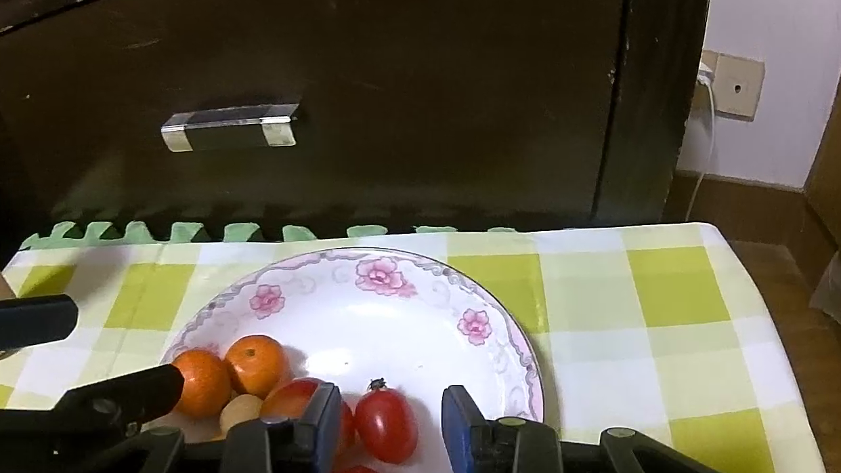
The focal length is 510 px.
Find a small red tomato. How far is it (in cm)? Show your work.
Location: (386, 425)
Edges: (358, 402), (415, 446)
Apparent span = √((415 - 358)² + (446 - 402)²) = 72 px
Physical span ≈ 3.1 cm
Depth = focal length · physical span / apparent span = 510 · 3.1 / 72 = 22.0 cm
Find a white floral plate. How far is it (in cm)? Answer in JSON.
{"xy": [359, 315], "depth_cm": 27.5}
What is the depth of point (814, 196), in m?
0.603
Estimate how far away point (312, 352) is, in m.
0.266
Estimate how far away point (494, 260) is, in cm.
30.3
